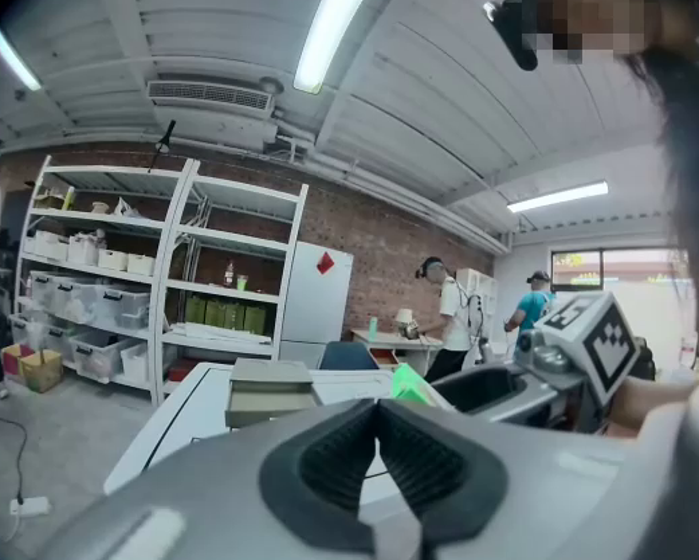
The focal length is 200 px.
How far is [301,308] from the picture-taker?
1665 millimetres

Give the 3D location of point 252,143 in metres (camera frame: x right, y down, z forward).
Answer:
(-1.047, -1.470, 1.895)

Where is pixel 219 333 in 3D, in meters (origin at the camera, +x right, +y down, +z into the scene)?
(-1.076, 0.419, 1.498)

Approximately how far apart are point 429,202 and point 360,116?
131.2 centimetres

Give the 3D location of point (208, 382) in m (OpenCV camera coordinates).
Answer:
(-0.434, 0.297, 0.510)

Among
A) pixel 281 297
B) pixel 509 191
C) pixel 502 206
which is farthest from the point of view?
pixel 502 206

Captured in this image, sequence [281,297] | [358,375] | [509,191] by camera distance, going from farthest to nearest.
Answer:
1. [509,191]
2. [281,297]
3. [358,375]

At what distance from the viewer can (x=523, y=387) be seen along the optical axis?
0.390 feet

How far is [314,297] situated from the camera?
170.8cm

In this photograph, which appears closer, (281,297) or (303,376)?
(303,376)

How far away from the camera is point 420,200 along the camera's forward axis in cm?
239.4

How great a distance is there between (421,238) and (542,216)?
6.856 ft

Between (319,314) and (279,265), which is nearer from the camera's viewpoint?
(319,314)

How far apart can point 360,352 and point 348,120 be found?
7.173ft

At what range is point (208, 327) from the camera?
4.882 ft

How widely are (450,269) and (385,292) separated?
4.245ft

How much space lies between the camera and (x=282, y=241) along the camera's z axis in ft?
7.23

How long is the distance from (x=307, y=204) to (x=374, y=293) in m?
1.37

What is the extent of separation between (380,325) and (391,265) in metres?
0.83

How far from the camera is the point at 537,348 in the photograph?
13.5 cm

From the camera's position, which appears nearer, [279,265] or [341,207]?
[279,265]

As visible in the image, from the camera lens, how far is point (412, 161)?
223.4 centimetres

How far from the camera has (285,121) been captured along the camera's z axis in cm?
191.7
